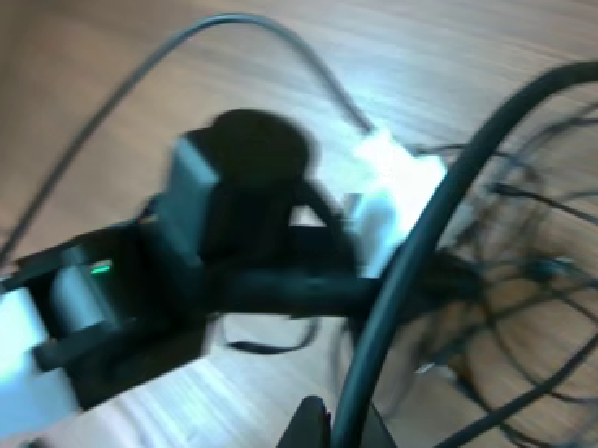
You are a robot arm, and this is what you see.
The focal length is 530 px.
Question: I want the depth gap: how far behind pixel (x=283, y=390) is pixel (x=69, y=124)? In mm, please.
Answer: 228 mm

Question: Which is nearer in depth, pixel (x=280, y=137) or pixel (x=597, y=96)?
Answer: pixel (x=280, y=137)

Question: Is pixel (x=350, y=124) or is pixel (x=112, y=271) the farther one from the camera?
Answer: pixel (x=350, y=124)

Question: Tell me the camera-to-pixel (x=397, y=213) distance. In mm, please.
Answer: 296 mm

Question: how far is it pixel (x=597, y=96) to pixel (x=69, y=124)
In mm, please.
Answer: 607 mm

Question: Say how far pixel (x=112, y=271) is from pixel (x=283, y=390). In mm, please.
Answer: 249 mm

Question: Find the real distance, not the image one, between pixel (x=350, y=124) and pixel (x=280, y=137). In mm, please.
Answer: 217 mm

